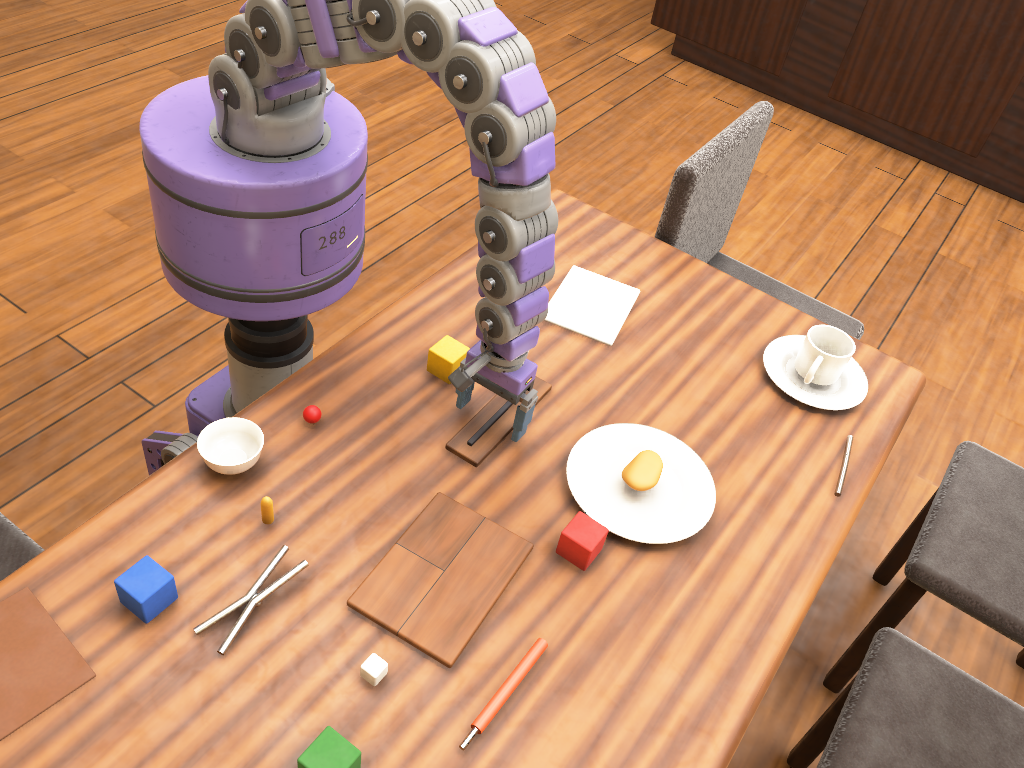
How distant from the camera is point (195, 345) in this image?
2.466 m

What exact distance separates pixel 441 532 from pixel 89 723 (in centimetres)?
47.6

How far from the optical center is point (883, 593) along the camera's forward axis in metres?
2.205

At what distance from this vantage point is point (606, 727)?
3.550 feet

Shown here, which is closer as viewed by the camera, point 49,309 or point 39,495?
point 39,495

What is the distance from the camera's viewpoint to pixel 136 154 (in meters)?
3.067

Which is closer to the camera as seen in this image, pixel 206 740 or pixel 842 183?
pixel 206 740

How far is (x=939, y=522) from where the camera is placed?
1.736m

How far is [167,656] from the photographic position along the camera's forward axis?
3.498 feet

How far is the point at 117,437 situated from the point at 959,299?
276.9 cm

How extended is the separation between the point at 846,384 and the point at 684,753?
2.552 feet

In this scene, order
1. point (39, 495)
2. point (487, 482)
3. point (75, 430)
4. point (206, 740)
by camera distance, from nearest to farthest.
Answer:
point (206, 740)
point (487, 482)
point (39, 495)
point (75, 430)

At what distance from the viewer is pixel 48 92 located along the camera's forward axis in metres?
3.263

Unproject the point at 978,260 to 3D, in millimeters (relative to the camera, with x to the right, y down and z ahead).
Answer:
(1760, -466, 3366)

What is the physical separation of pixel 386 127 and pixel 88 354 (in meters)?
1.529

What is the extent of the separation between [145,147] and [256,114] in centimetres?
18.0

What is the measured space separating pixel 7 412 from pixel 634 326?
1595 millimetres

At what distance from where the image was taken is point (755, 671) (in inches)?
45.87

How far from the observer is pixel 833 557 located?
1328mm

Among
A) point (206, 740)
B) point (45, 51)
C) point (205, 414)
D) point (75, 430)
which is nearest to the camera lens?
point (206, 740)

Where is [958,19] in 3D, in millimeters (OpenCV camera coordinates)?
(1755, -1433, 3506)

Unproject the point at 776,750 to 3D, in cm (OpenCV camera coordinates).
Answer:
(55.6, 77.1, 187.6)

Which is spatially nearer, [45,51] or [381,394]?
[381,394]
